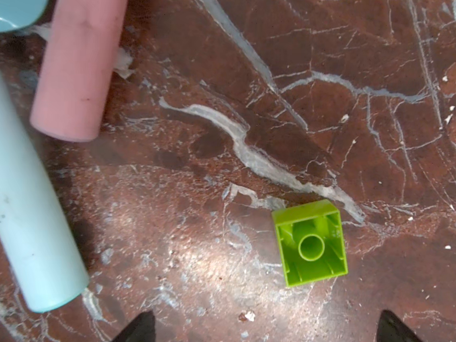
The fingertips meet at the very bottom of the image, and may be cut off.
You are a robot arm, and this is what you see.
Work out how much the end effector should move sideways and vertically to point at the light-blue trowel at pixel x=6, y=168.
A. left: 11 centimetres; up: 4 centimetres B. right: 11 centimetres; up: 4 centimetres C. left: 11 centimetres; down: 4 centimetres D. right: 11 centimetres; down: 4 centimetres
A. left: 11 centimetres; up: 4 centimetres
am I lined up on the small green lego at pixel x=311, y=243 to within 1 centimetre
A. Yes B. No
B. No
How far should I advance the hand so its fingertips are level with the small green lego at pixel x=311, y=243?
A. 5 centimetres B. 1 centimetre C. 2 centimetres
A. 5 centimetres
How much further along its pointing direction must the tool tip go to reach the level of the light-blue trowel at pixel x=6, y=168?
A. 4 centimetres B. 6 centimetres C. 3 centimetres D. 9 centimetres
A. 4 centimetres
